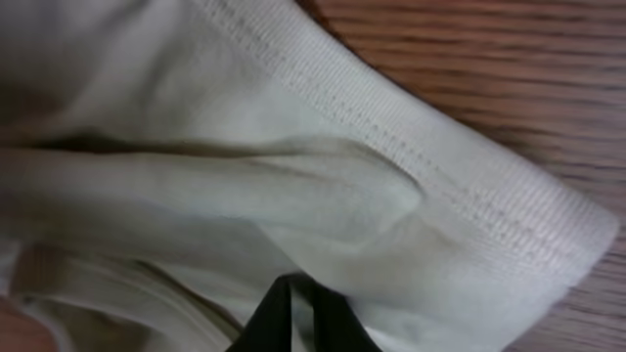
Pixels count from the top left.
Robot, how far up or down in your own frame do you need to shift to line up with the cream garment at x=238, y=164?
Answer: Up: 1.5 inches
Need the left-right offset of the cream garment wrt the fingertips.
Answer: Left: 0.7 inches
